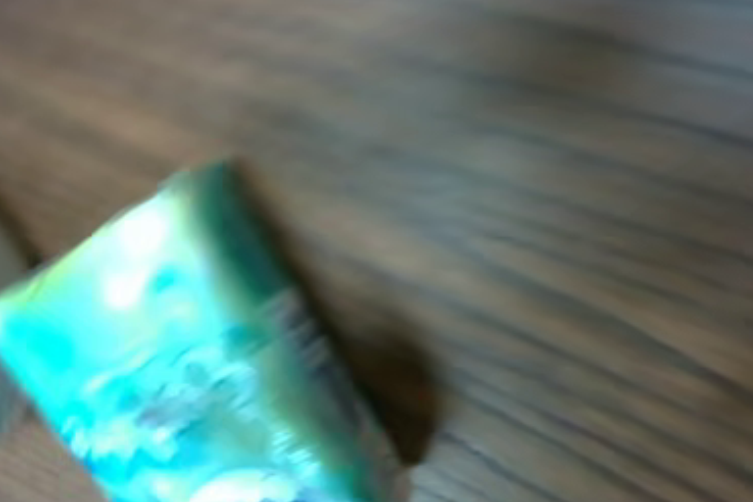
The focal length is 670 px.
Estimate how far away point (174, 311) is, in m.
0.107
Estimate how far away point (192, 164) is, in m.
0.130
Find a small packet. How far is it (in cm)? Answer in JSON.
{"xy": [156, 339], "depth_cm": 10.9}
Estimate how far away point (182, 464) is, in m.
0.116
